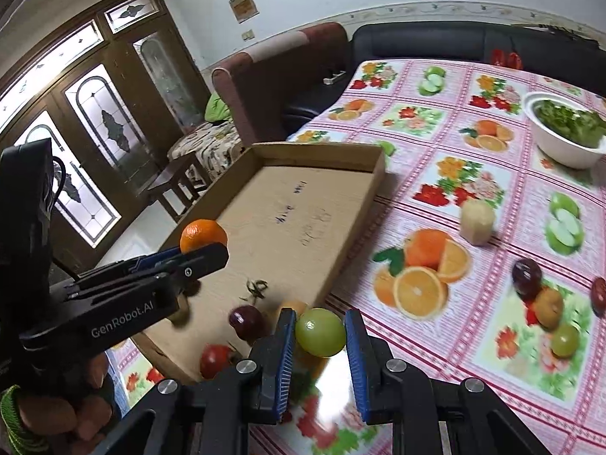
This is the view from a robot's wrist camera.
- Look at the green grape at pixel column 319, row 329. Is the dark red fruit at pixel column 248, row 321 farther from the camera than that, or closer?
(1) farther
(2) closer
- (1) farther
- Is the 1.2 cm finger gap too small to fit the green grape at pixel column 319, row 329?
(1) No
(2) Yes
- (2) Yes
